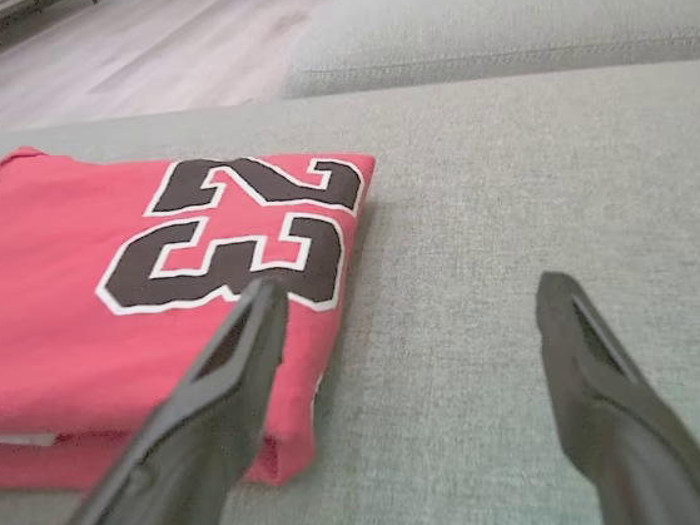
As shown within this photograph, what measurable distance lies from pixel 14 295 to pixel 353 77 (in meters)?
0.415

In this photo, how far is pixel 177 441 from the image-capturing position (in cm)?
7.6

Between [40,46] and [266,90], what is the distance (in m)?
1.367

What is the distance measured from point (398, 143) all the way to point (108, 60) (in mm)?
2005

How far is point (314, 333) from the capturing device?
0.175 m

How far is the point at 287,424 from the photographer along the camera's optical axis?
151 millimetres

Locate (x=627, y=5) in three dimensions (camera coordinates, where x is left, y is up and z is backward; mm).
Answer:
(-239, 222, -505)

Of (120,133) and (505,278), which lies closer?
(505,278)

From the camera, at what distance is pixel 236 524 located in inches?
6.49

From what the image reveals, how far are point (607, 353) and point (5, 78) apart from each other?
96.38 inches

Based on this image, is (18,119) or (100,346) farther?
(18,119)

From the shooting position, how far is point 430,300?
209mm

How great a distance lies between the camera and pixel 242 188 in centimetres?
22.7

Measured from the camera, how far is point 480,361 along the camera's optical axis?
184 mm

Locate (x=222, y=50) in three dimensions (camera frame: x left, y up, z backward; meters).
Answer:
(0.385, 0.644, -1.892)

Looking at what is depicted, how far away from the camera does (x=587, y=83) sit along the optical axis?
1.114ft

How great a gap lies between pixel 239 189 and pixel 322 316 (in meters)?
0.070

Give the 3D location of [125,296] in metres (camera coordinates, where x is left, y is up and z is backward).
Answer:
(0.068, -0.010, -0.194)

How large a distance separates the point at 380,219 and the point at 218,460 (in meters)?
0.179

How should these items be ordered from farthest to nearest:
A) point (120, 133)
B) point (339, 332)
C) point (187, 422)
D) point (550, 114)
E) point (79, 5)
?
1. point (79, 5)
2. point (120, 133)
3. point (550, 114)
4. point (339, 332)
5. point (187, 422)

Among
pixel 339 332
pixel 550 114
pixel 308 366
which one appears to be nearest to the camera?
pixel 308 366

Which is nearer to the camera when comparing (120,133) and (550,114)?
(550,114)

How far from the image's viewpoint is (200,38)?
2065 millimetres
